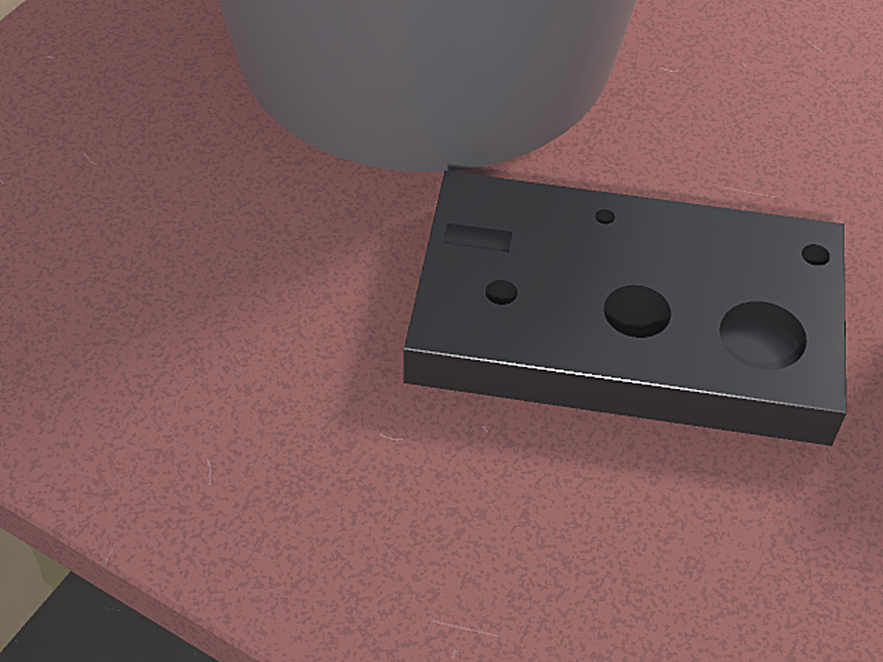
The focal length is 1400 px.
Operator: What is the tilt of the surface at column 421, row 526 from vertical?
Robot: about 90 deg
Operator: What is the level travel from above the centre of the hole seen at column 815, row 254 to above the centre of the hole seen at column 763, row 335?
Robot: about 5.4 cm
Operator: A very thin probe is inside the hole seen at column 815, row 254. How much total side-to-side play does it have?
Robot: about 1.3 cm
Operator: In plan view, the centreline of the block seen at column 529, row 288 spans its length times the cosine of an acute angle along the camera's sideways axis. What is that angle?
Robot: about 9 deg
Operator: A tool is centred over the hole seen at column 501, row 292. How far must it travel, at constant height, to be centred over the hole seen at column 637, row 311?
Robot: about 5.9 cm
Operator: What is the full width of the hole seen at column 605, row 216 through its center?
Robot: about 0.9 cm
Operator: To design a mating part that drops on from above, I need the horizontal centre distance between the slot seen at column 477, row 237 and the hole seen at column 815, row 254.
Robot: about 14.9 cm
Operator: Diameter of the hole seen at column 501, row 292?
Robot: about 1.4 cm
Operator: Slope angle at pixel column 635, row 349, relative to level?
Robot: about 0 deg
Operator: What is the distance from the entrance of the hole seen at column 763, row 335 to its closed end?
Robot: about 1.1 cm
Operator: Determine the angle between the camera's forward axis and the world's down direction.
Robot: about 37 deg
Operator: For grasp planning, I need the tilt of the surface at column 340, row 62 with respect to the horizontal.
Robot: about 83 deg
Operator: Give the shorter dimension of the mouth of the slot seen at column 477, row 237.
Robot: about 1.2 cm
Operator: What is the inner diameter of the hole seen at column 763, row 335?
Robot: about 3.7 cm
